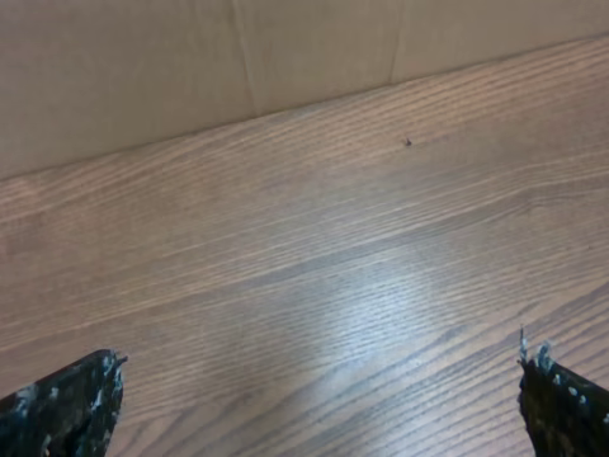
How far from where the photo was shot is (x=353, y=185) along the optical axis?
396mm

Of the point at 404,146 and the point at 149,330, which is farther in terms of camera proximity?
the point at 404,146

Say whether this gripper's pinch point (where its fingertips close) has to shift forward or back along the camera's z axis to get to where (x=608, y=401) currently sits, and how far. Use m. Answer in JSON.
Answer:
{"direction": "back", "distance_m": 0.028}

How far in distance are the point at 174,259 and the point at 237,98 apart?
164 mm

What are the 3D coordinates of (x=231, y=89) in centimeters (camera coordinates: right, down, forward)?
(-6.7, -12.9, 38.7)

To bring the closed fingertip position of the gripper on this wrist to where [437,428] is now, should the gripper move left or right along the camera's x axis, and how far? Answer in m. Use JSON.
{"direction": "right", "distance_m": 0.101}

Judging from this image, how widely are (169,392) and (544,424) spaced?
31.6cm

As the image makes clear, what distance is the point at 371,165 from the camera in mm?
403

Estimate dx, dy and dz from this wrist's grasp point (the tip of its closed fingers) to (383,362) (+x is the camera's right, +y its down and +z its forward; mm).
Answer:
(62, 77, 244)

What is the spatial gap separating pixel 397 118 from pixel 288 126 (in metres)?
0.112

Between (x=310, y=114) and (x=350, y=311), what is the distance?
20.5 cm

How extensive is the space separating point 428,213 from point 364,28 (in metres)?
0.177

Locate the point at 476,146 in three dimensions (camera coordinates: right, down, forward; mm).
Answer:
(173, -82, 405)

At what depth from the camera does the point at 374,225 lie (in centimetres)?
38.1

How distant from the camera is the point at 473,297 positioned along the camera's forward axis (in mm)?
354

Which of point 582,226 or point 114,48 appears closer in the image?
point 114,48

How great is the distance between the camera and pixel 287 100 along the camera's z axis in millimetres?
419

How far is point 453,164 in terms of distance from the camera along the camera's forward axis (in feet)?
1.311

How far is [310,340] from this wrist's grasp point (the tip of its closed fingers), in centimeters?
26.0

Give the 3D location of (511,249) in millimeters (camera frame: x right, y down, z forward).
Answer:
(190, 19, 367)

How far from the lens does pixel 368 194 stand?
1.287 ft

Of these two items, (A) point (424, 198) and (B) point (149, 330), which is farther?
(A) point (424, 198)

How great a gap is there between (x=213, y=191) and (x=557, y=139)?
0.349 meters

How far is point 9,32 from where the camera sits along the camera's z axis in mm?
288

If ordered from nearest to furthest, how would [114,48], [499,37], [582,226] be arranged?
[114,48] < [582,226] < [499,37]

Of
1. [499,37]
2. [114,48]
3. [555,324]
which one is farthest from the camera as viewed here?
[499,37]

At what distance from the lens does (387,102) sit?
1.404ft
